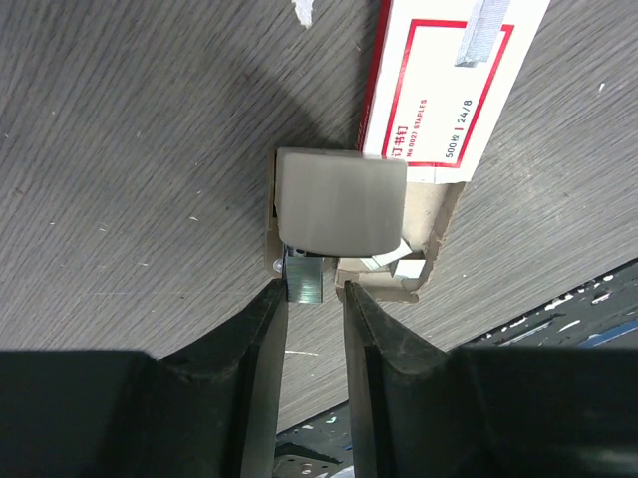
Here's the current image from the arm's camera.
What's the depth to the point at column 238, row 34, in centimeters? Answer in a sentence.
The camera is 10.3cm from the point at column 238, row 34.
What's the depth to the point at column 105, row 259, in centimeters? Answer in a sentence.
The camera is 15.8cm from the point at column 105, row 259.
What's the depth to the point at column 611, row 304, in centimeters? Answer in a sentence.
The camera is 21.6cm from the point at column 611, row 304.
